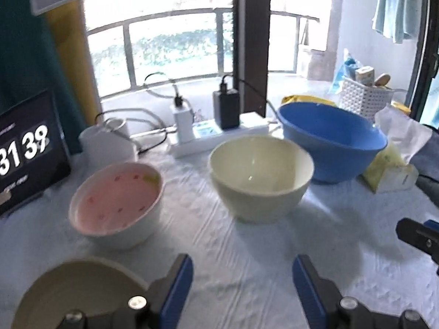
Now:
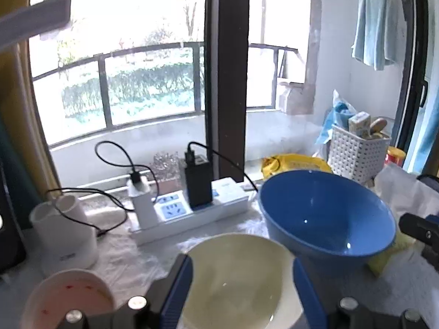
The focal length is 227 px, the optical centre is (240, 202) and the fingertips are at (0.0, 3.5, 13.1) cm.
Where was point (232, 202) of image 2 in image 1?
[256, 128]
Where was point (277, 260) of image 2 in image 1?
[291, 159]
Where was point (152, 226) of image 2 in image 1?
[189, 141]
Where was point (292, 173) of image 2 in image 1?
[304, 103]
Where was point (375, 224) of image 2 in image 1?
[372, 140]
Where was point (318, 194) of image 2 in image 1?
[325, 118]
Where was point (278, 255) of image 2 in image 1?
[292, 154]
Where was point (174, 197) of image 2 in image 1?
[207, 123]
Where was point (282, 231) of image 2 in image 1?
[296, 130]
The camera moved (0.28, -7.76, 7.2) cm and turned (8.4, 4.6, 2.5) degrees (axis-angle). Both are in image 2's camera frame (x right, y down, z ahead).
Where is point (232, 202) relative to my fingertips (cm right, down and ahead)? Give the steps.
In image 1: (256, 128)
Lens distortion: too large to triangulate
Depth ≈ 34.8 cm
Right of the camera = (x − centre x) × depth / focal length = (232 − 240) × 34.8 / 227 = -1.2 cm
Down from the camera = (y − centre y) × depth / focal length = (202 − 202) × 34.8 / 227 = 0.0 cm
From the fingertips = (right, down, depth) − fingertips = (-1.2, 0.0, 34.8) − (0.0, 3.5, 13.1) = (-1.2, -3.5, 21.7) cm
Between the fingers? no
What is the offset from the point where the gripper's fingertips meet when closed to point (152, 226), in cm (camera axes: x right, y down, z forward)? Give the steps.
In image 1: (189, 141)
Lens distortion: too large to triangulate
Depth ≈ 29.6 cm
Right of the camera ≈ -12.1 cm
Down from the camera ≈ 3.3 cm
From the fingertips = (right, down, depth) − fingertips = (-12.1, 3.3, 29.6) − (0.0, 3.5, 13.1) = (-12.1, -0.2, 16.5) cm
Between the fingers? no
